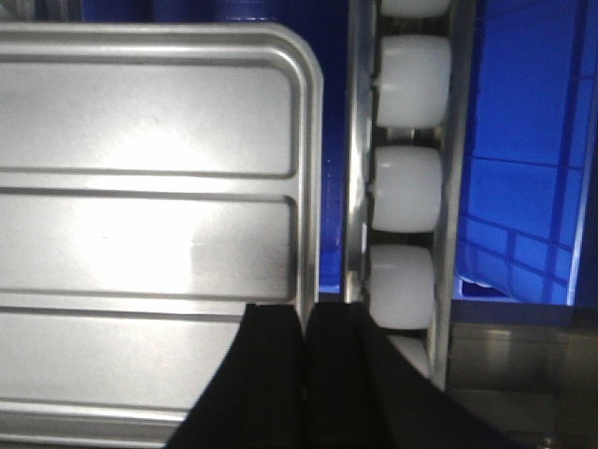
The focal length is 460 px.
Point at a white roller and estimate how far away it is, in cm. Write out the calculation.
Pixel: (406, 187)
Endpoints: (405, 232), (408, 146)
Size in the image = √((408 − 405)² + (232 − 146)²) = 86 px
Real size ≈ 3.1 cm
Depth = focal length × real size / size in the image = 460 × 3.1 / 86 = 16.6 cm
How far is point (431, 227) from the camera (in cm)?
16.7
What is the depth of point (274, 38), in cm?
14.8
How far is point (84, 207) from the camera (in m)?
0.167
